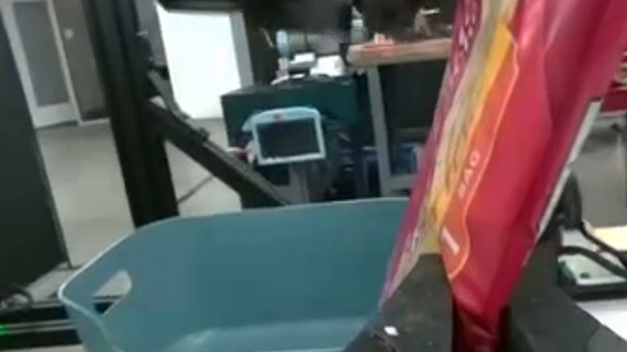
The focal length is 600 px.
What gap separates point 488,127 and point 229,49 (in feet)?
11.737

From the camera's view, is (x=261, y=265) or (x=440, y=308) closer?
(x=440, y=308)

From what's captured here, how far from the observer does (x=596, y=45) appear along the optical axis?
69 millimetres

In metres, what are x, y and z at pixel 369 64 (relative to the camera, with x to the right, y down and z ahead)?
(0.245, -0.477, 2.571)

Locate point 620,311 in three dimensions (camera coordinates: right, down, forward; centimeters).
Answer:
(26.8, 11.9, 49.4)

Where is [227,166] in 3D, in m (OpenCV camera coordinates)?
(-0.077, -0.009, 0.573)

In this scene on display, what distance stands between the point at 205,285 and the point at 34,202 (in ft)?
9.213

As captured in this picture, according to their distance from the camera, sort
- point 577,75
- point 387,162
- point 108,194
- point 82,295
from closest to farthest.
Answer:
point 577,75, point 82,295, point 387,162, point 108,194

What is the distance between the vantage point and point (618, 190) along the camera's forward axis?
2.946 m

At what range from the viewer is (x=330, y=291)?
558mm

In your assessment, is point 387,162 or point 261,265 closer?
point 261,265

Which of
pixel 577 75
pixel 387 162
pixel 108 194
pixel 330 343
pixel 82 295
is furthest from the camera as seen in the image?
pixel 108 194

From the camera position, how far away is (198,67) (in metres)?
3.596

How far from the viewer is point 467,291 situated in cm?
8.7

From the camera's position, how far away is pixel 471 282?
86mm

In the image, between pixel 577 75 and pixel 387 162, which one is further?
pixel 387 162

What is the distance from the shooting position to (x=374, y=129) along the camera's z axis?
2559 millimetres

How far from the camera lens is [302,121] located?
8.350 feet

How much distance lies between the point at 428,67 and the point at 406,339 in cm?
264.7

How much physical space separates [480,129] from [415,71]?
8.502 feet

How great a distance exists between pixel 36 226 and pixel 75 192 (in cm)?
79.1

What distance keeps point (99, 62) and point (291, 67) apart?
90.14 inches

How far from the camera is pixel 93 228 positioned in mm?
3591
